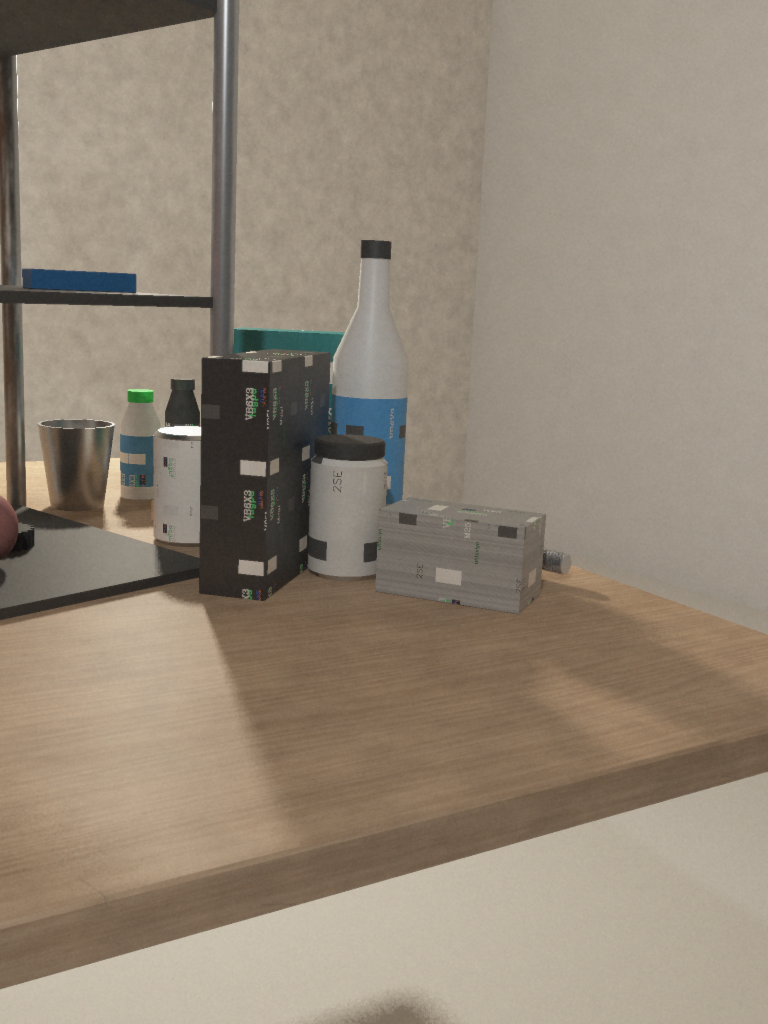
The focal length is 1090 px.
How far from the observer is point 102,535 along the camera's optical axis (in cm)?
105.3

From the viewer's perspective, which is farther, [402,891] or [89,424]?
[402,891]

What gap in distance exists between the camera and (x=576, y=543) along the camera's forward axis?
14.970ft

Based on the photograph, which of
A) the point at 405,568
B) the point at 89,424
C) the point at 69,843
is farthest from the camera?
the point at 89,424

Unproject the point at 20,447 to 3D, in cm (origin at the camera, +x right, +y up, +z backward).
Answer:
(-38.9, 6.9, -116.0)

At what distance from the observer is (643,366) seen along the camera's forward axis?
13.792ft

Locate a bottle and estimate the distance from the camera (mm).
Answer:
(138, 445), 1264 mm

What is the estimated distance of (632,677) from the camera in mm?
750

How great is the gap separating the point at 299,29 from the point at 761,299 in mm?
2006

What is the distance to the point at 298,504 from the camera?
955 mm

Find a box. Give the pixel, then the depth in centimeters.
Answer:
(460,554), 89.6 centimeters

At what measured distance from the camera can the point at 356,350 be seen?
3.461ft

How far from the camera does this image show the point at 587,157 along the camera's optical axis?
170.66 inches

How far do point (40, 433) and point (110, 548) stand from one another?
251 mm

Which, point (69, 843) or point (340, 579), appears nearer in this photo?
point (69, 843)

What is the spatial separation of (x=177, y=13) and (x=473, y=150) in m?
4.10

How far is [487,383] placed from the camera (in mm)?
4910

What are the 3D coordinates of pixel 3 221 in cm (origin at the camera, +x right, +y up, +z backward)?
(-38.9, 29.7, -111.0)

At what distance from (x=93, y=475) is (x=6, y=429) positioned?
10.3 cm
